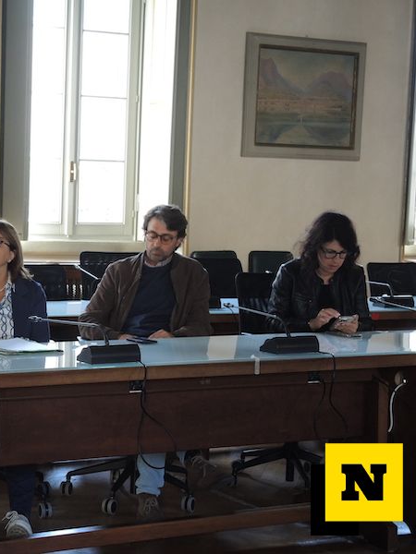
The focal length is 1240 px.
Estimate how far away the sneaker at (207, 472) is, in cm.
569.0
